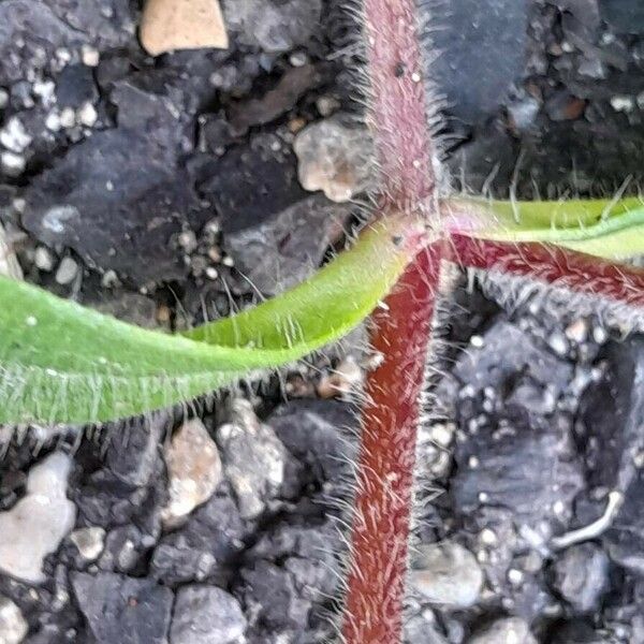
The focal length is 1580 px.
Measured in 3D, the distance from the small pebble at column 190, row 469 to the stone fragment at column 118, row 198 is 0.012 m.
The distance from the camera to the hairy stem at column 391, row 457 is 0.065 m.
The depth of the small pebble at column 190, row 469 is 0.068 m.
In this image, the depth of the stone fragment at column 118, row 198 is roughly 0.067 m.
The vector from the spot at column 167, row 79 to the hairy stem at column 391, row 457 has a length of 0.019 m.
